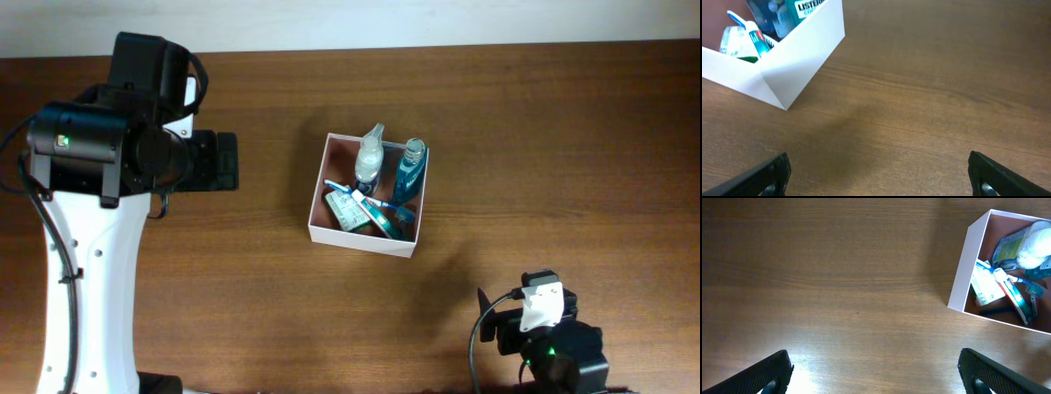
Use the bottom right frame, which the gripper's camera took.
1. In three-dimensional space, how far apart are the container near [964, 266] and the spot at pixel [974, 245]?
4.5 centimeters
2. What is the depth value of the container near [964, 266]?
Approximately 36.0 centimeters.
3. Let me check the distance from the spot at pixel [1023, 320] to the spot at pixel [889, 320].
Estimated: 29.5 centimeters.
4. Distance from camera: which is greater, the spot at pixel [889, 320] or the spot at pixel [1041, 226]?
I'd go with the spot at pixel [889, 320].
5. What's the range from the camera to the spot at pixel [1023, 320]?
Close to 38.6 centimeters.
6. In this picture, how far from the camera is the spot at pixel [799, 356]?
Estimated at 45.9 centimeters.
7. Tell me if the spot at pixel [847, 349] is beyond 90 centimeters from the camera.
No.
